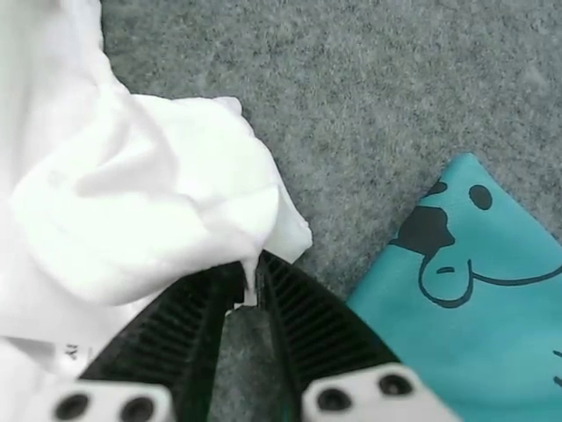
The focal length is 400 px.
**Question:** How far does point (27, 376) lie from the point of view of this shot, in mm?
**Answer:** approximately 117 mm

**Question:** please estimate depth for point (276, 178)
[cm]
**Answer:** approximately 13.4 cm

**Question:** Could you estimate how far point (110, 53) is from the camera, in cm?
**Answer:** approximately 14.3 cm

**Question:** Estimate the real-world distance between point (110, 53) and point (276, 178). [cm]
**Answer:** approximately 7.5 cm

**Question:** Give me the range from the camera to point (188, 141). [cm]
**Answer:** approximately 12.8 cm

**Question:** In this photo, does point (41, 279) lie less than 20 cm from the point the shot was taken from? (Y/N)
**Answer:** Y

